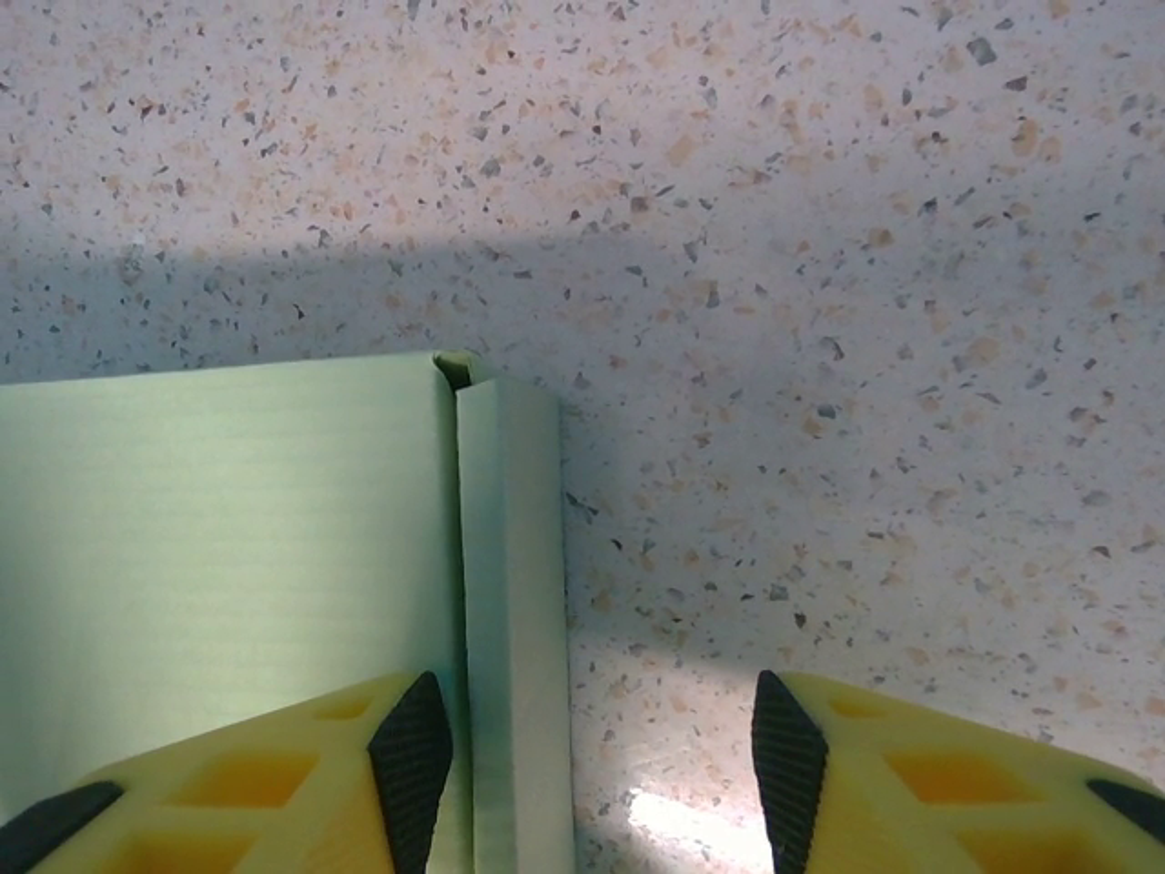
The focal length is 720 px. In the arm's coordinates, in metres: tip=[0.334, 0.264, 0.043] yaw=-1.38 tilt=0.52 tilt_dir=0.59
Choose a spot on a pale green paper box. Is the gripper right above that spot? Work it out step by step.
Pale green paper box: pixel (241, 541)
Going straight down, the gripper lands at: (637, 641)
Error right in the image ≈ -0.051 m
Error up in the image ≈ 0.021 m
Image right, in the arm's axes = (cos(yaw), sin(yaw)) = (cos(-1.38), sin(-1.38)) = (0.190, -0.982)
Image up, in the arm's axes = (-sin(yaw), cos(yaw)) = (0.982, 0.190)
Move = error right * image right + error up * image up = -0.051 * (0.190, -0.982) + 0.021 * (0.982, 0.190) = (0.011, 0.054) m
Target = tip + move = (0.334, 0.264) + (0.011, 0.054) = (0.345, 0.318) m
Length of the move = sqrt(0.011^2 + 0.054^2) = 0.055 m
Lined up (within 0.02 m)? 0.055 >= 0.02, so no
